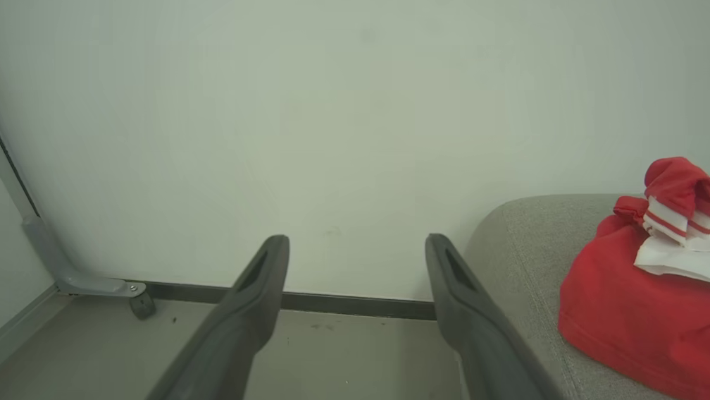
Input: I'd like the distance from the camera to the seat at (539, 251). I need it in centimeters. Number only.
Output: 36.4
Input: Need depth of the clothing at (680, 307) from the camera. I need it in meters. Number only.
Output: 0.192
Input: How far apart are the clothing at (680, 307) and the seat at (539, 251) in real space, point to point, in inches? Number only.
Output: 6.8
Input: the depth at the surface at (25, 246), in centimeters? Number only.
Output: 71.7
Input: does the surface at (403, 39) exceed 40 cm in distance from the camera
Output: Yes
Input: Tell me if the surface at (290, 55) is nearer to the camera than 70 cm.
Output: Yes
